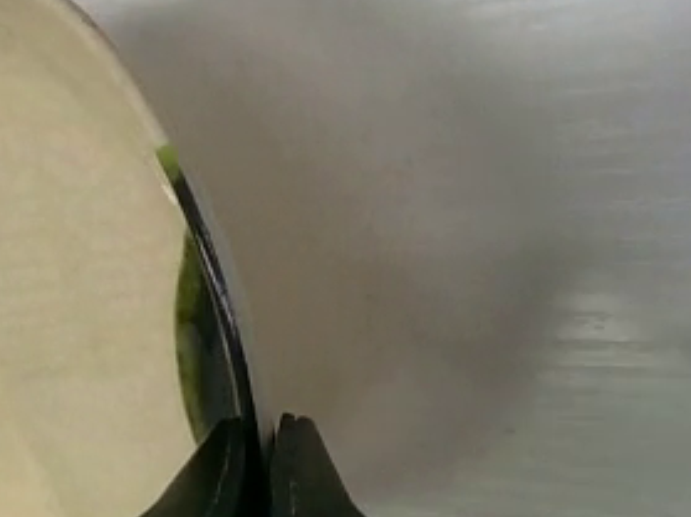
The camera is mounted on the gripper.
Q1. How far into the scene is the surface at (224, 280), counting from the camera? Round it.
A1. Depth: 5 in.

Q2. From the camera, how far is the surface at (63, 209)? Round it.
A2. Looks like 7 in.

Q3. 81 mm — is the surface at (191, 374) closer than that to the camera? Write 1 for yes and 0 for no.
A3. 0

